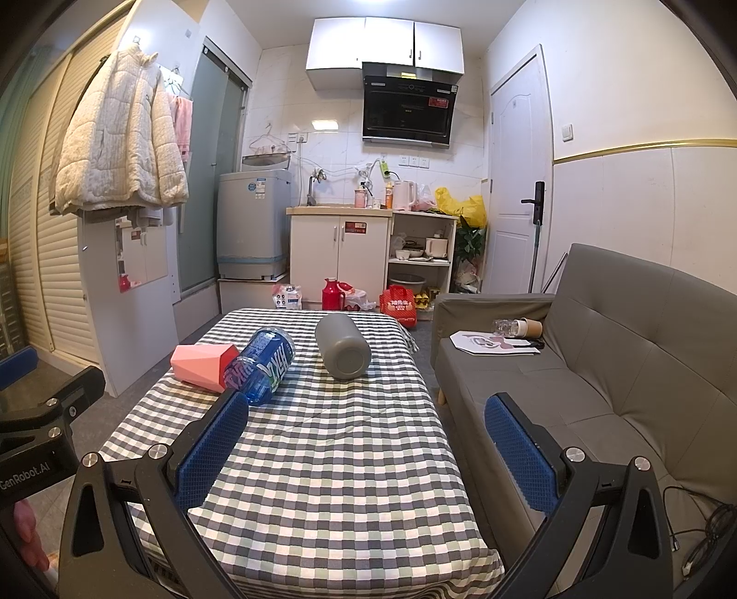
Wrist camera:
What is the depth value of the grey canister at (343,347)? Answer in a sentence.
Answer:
The picture puts the grey canister at (343,347) at a depth of 0.389 meters.
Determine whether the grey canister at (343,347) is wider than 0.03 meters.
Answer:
Yes.
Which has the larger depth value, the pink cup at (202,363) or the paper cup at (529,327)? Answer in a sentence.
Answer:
When the pink cup at (202,363) and the paper cup at (529,327) are compared by camera distance, the farther is the paper cup.
